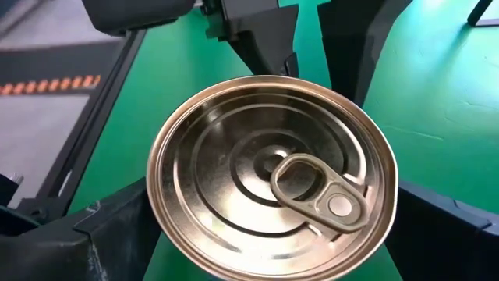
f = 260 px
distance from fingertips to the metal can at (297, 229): 33 millimetres
